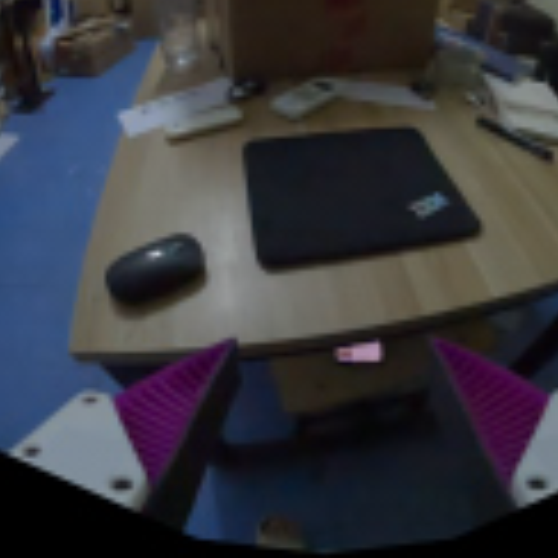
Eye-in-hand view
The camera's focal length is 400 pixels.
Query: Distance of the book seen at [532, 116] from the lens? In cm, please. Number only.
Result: 55.7
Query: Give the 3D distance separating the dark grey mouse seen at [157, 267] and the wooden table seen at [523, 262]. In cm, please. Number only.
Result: 38.6
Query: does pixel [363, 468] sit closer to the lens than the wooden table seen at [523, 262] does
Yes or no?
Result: no
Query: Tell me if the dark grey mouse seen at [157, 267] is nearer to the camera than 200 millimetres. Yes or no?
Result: no
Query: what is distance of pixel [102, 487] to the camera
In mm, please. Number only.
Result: 73
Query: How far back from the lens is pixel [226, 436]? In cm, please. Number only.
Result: 96.7
